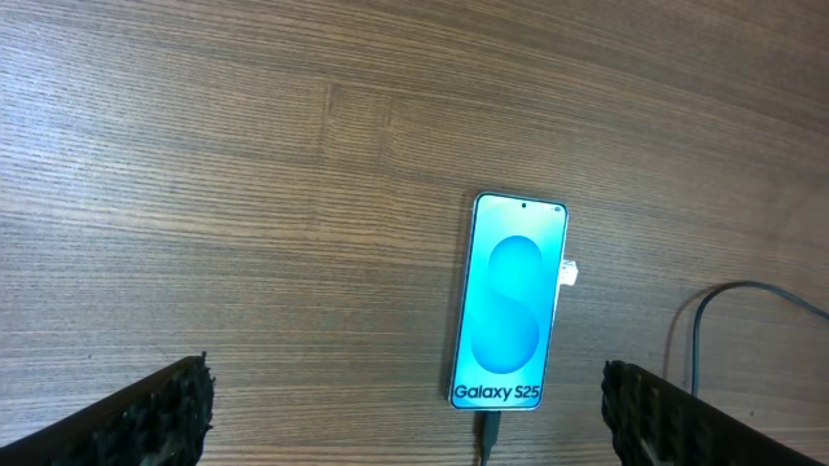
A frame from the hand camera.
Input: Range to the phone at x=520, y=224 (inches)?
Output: 11.0 inches.
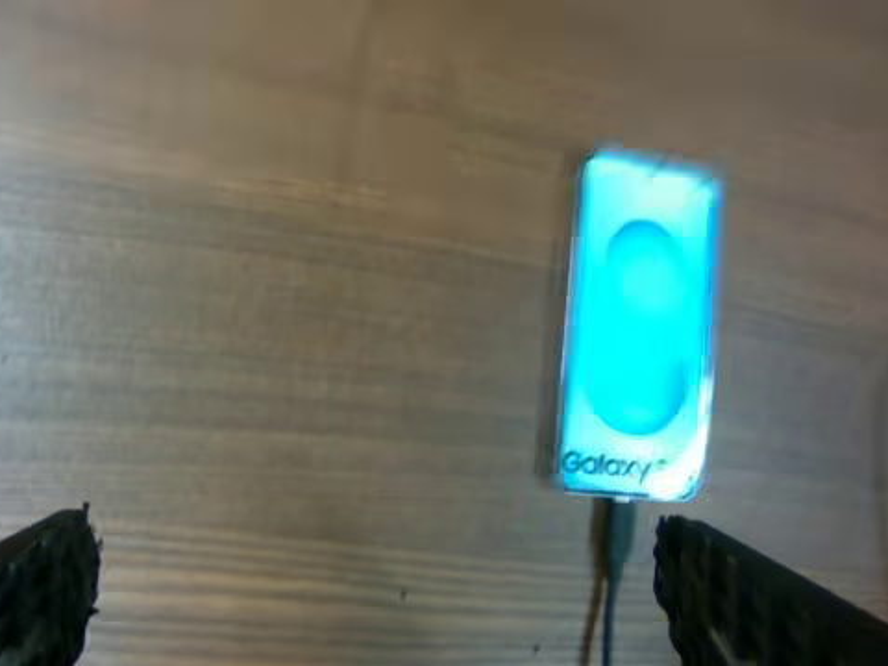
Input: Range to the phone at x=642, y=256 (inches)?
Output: 10.3 inches.
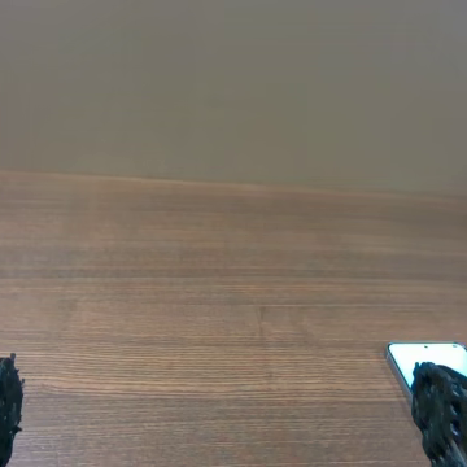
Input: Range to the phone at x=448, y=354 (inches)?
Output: 13.6 inches.
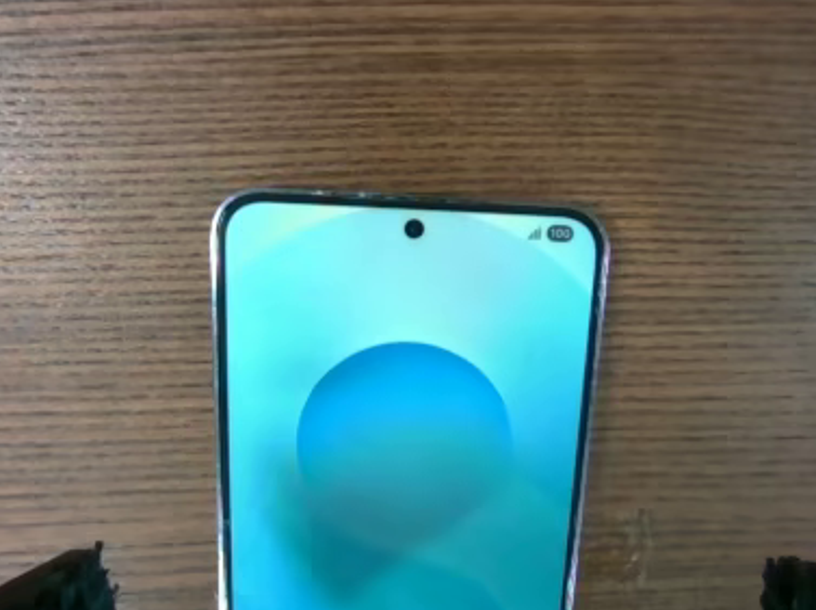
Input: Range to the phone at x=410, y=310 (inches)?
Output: 5.0 inches.
